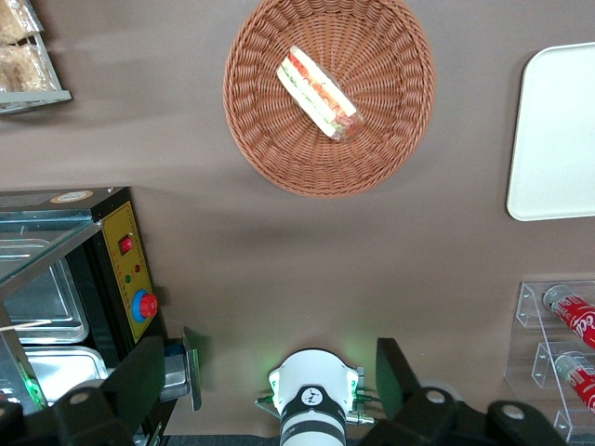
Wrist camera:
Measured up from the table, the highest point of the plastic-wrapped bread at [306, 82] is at 130 mm.
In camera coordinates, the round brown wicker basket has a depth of 514 mm.
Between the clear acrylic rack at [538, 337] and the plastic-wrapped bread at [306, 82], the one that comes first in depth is the plastic-wrapped bread.
